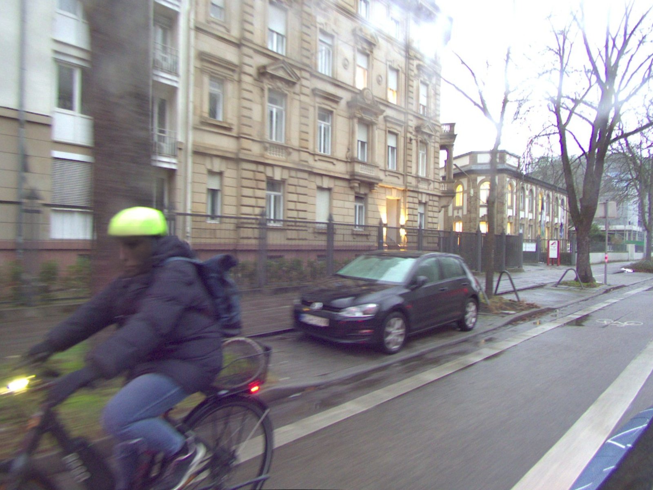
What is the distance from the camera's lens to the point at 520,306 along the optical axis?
10.0 meters

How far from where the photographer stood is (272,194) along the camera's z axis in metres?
18.2

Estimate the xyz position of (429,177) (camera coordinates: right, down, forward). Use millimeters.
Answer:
(6730, -4331, 27305)

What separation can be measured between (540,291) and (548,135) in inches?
233

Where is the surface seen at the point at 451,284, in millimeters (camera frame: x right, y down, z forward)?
(2132, 656, 7164)

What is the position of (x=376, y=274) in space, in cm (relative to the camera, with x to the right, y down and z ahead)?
(95, 53, 787)

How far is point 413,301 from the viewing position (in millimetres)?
6198

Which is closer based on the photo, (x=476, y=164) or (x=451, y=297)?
(x=451, y=297)

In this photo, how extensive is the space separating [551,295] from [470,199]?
25824 mm

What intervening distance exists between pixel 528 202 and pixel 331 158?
92.7ft

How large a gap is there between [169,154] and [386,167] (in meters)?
13.4

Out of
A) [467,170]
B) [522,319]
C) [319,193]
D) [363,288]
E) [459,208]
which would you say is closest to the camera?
[363,288]

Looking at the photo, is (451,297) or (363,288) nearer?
(363,288)

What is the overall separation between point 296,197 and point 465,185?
977 inches

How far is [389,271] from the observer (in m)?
8.14

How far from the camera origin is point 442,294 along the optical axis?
6.88 m

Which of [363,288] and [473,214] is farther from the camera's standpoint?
[473,214]

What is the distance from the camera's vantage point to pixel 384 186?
78.8 feet

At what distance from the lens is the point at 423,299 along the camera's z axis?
6461 mm

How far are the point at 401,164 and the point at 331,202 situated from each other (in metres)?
6.60

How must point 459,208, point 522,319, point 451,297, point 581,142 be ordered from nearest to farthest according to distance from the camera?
point 451,297
point 522,319
point 581,142
point 459,208

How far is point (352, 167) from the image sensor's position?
71.3ft

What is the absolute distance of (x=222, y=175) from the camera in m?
16.3
